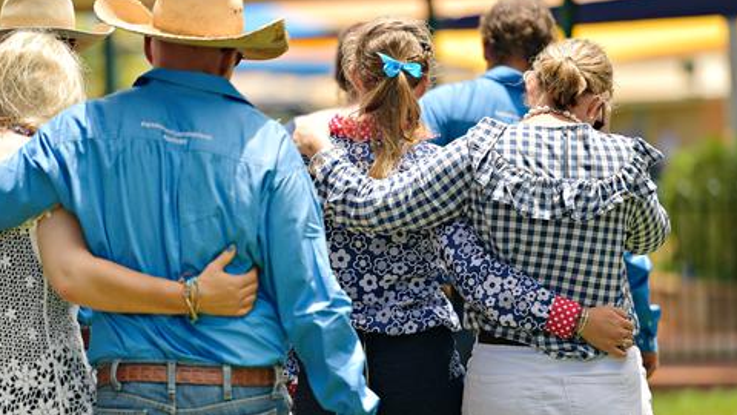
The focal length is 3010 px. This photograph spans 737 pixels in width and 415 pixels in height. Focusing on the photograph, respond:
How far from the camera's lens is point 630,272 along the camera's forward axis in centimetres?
958

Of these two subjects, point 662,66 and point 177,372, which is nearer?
point 177,372

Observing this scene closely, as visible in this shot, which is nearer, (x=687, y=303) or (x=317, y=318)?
(x=317, y=318)

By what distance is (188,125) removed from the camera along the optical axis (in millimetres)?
6556

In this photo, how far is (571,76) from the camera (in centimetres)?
791

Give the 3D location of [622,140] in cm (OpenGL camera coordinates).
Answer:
(66, 17, -781)

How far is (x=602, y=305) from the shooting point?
773 centimetres

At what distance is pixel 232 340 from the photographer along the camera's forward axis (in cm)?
652

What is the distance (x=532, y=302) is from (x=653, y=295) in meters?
21.1

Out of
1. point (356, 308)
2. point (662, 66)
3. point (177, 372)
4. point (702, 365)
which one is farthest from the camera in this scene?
point (662, 66)

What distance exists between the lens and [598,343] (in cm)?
763

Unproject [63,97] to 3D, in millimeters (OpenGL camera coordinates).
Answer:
(-760, 274, -7495)

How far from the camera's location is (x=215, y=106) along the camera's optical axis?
6.69 meters

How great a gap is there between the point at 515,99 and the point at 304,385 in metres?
2.00

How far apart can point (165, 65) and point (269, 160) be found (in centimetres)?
41

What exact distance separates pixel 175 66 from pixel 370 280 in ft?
4.83

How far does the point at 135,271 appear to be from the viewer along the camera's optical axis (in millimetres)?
6482

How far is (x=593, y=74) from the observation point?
7981mm

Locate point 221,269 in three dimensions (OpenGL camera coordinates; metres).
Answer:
(-0.32, -0.13, -6.47)

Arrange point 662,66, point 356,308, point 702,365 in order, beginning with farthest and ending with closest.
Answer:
point 662,66 → point 702,365 → point 356,308

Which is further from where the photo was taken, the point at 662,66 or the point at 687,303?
the point at 662,66

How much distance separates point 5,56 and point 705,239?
20324mm

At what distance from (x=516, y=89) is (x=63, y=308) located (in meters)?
3.08
